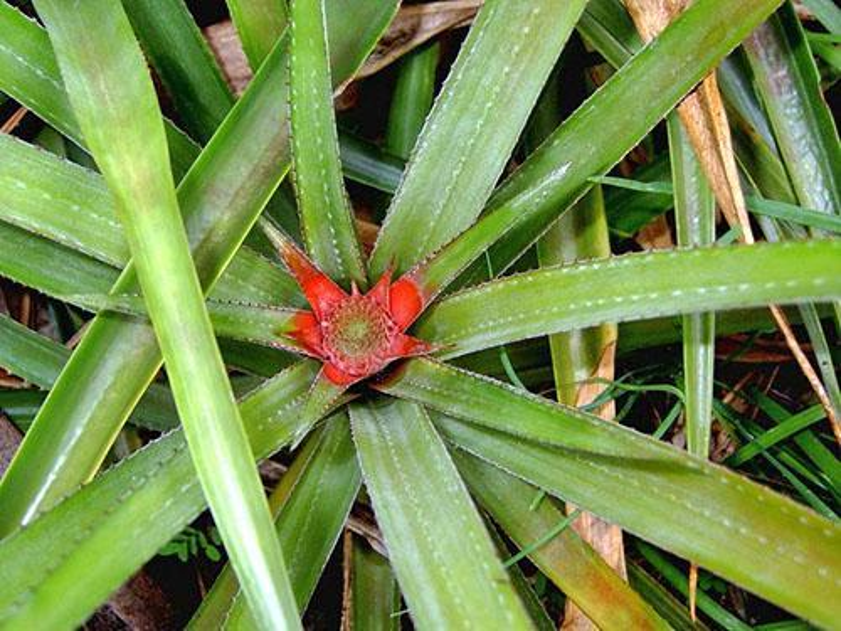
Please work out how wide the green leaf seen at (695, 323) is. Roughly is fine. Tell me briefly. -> Somewhere near 2 cm.
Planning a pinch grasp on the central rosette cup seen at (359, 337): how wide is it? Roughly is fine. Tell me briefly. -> About 5 cm across.
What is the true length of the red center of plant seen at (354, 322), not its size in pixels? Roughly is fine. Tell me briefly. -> Around 11 cm, longest side.
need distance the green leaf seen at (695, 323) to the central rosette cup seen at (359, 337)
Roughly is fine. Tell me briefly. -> roughly 26 cm
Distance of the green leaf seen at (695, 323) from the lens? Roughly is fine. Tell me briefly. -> Close to 114 cm.
